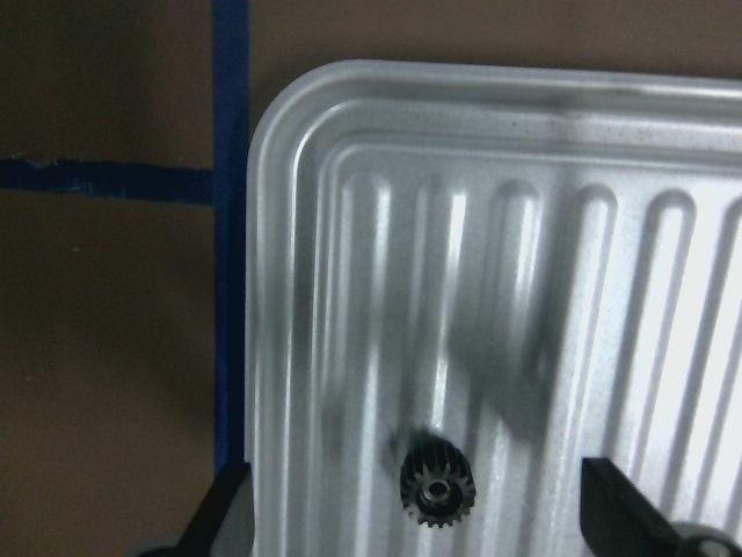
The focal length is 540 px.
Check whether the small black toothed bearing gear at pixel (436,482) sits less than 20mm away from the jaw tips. yes
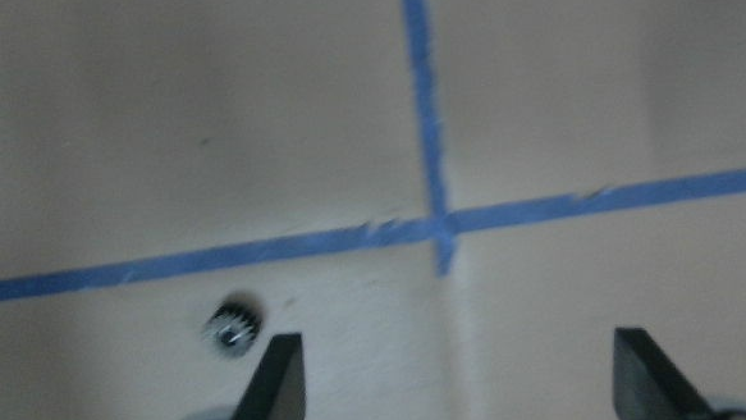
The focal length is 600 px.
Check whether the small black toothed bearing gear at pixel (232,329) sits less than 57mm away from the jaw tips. no
